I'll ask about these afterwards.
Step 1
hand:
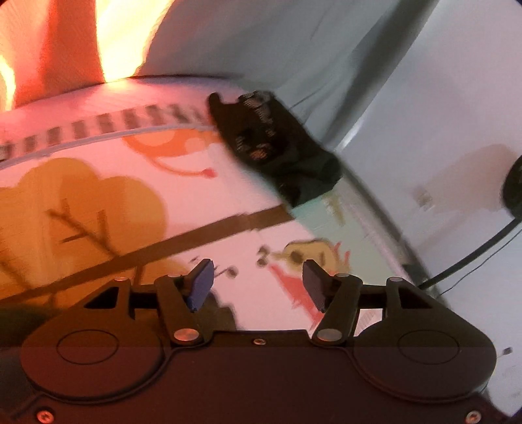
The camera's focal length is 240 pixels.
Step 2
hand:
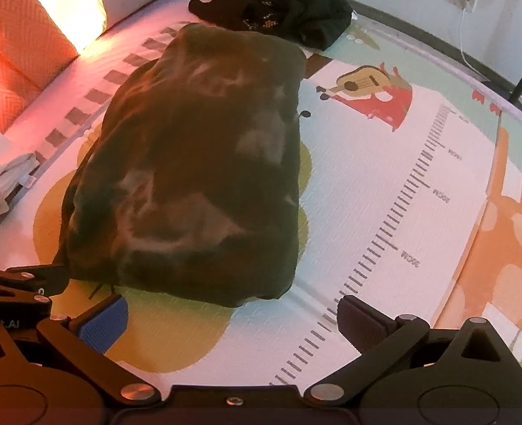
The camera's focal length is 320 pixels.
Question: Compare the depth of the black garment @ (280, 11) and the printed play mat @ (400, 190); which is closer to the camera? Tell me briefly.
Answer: The printed play mat is closer to the camera.

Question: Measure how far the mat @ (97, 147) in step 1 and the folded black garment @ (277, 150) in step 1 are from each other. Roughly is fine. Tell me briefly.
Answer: Around 297 mm, point to point.

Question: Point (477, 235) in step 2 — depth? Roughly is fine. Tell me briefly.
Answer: Point (477, 235) in step 2 sits about 367 mm away.

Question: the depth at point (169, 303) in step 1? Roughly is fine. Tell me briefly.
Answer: Approximately 74 mm.

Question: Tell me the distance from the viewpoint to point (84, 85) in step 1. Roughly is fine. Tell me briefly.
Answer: I'd say 376 mm.

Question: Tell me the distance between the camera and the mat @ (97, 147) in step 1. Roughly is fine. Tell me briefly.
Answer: Somewhere near 291 mm.

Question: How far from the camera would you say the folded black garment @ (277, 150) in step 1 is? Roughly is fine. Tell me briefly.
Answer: That's 414 mm.

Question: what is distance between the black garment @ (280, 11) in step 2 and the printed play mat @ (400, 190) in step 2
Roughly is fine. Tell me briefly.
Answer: Estimated: 383 mm.

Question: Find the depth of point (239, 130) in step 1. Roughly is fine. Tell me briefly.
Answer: Roughly 411 mm from the viewpoint.

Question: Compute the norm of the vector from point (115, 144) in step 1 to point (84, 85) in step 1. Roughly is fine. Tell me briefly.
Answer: Around 262 mm, point to point.

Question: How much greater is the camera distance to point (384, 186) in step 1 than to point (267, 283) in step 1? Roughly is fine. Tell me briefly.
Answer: That's about 949 mm.

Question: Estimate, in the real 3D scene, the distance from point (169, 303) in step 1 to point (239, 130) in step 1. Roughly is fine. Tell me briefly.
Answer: Around 381 mm.

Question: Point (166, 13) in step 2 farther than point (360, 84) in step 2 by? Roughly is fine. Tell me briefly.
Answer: Point (166, 13) in step 2 is 102 mm farther back.

